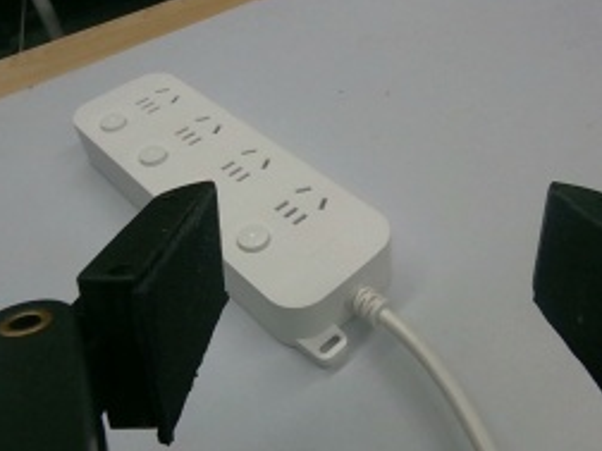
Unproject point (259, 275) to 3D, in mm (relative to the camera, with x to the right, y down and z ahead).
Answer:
(-17, 21, 223)

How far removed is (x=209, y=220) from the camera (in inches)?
3.99

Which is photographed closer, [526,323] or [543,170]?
[526,323]

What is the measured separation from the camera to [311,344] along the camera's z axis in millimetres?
223

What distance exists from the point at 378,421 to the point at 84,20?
2095mm

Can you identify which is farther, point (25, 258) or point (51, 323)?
point (25, 258)

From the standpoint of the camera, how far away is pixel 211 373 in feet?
0.751

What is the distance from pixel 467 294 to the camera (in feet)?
0.789

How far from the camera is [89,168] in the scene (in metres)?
0.331

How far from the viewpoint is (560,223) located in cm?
9.6

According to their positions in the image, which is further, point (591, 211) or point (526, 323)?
point (526, 323)

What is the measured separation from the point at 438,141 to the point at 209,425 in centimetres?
20.9

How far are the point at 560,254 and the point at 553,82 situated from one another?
0.301 meters

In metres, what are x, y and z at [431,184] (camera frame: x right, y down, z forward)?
(0.075, -0.023, 0.293)

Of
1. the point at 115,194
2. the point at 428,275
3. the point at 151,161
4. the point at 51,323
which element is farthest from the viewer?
the point at 115,194

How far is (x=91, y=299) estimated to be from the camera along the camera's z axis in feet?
0.247

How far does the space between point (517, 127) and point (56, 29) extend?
1.653 metres

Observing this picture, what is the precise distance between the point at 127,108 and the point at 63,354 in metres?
0.269

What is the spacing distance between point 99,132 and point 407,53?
0.225 metres

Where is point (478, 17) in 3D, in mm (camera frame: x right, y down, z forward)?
(145, -169, 415)

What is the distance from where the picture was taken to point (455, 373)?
21.5 cm

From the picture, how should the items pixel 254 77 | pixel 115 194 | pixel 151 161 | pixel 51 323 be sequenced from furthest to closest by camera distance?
pixel 254 77, pixel 115 194, pixel 151 161, pixel 51 323

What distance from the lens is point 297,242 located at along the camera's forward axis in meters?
0.233
